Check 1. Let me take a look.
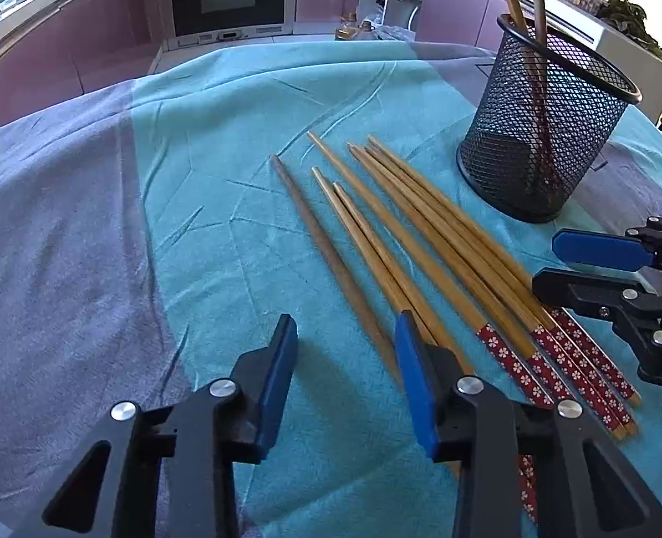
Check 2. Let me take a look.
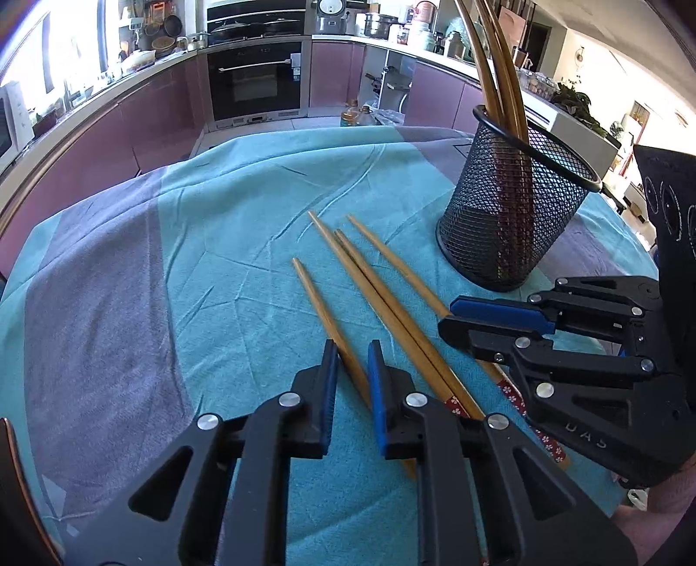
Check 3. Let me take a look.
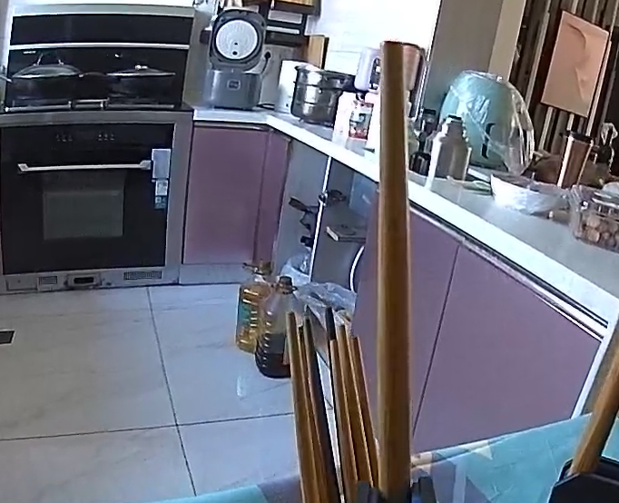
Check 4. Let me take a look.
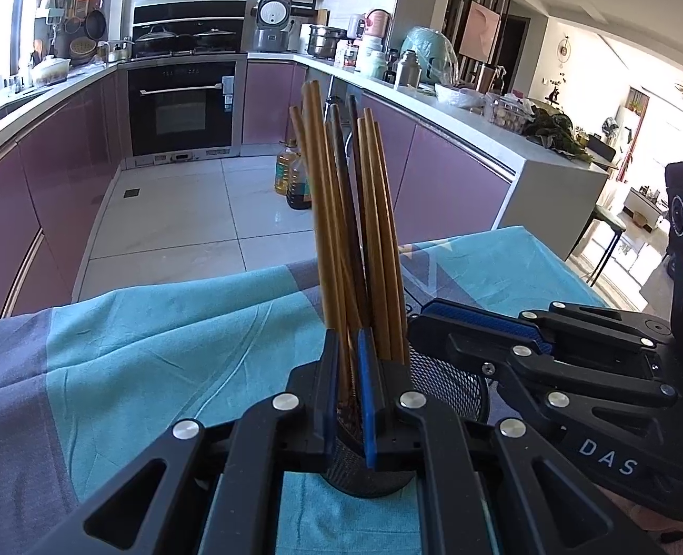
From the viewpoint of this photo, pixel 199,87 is 176.6 centimeters away.
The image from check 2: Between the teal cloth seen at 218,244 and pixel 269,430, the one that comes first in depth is pixel 269,430.
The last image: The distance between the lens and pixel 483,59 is 240.0 centimeters.
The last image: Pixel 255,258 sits 146.0 centimeters from the camera.
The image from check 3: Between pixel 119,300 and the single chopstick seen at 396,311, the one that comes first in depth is the single chopstick seen at 396,311.
